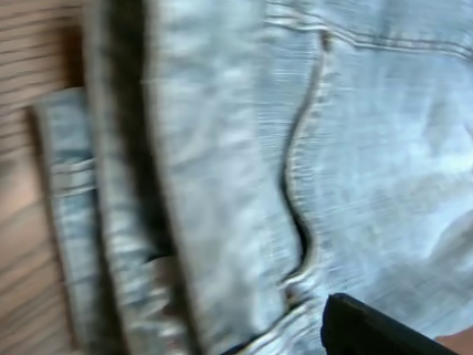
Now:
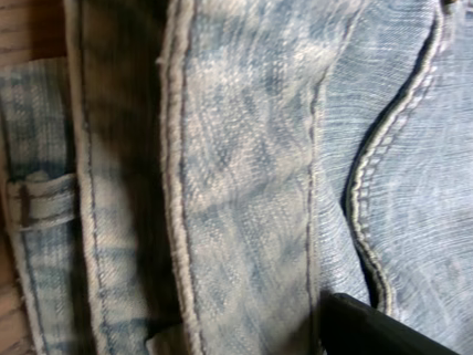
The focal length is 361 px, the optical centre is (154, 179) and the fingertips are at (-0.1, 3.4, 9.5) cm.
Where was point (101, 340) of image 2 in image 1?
[113, 262]
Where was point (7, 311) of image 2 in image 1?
[44, 262]
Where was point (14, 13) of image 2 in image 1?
[49, 59]
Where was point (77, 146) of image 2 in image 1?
[97, 140]
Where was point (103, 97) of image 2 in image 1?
[113, 111]
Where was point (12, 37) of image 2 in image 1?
[48, 74]
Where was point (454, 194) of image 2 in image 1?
[371, 177]
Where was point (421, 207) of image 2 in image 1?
[345, 186]
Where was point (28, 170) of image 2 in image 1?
[65, 157]
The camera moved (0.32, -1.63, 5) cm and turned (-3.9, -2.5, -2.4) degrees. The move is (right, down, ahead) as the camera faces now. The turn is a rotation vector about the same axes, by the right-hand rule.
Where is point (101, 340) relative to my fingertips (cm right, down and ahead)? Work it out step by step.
In image 1: (113, 262)
Lens distortion: small
Corrected for the turn = (113, 262) rotated by (3.9, 2.5, 2.4) degrees = (126, 235)
Parallax in y = 235 - 340 = -105 px
Pixels from centre = 235 - 179 = 56 px
Depth = (focal length * move down - pixels from centre * move ahead) / parallax = (361 * (-1.63) - 56 * 5) / (-105) = (-588.43 - 280) / (-105) = -868.43 / (-105) = 8.3 cm
Right of the camera = (x - centre x) * depth / focal length = (101 - 154) * 8.3 / 361 = -1.2 cm
Down from the camera = (y - centre y) * depth / focal length = (340 - 179) * 8.3 / 361 = 3.7 cm
Offset = (right, down, depth) - fingertips = (-1.2, 3.7, 8.3) - (-0.1, 3.4, 9.5) = (-1.1, 0.3, -1.2) cm
If I closed now, would that point be between the fingertips? yes
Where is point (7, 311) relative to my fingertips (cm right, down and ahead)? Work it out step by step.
In image 1: (44, 262)
Lens distortion: small
Corrected for the turn = (44, 262) rotated by (3.9, 2.5, 2.4) degrees = (59, 231)
Parallax in y = 231 - 311 = -80 px
Pixels from centre = 231 - 179 = 52 px
Depth = (focal length * move down - pixels from centre * move ahead) / parallax = (361 * (-1.63) - 52 * 5) / (-80) = (-588.43 - 260) / (-80) = -848.43 / (-80) = 10.6 cm
Right of the camera = (x - centre x) * depth / focal length = (7 - 154) * 10.6 / 361 = -4.3 cm
Down from the camera = (y - centre y) * depth / focal length = (311 - 179) * 10.6 / 361 = 3.9 cm
Offset = (right, down, depth) - fingertips = (-4.3, 3.9, 10.6) - (-0.1, 3.4, 9.5) = (-4.2, 0.5, 1.1) cm
If I closed now, would that point be between the fingertips? maybe
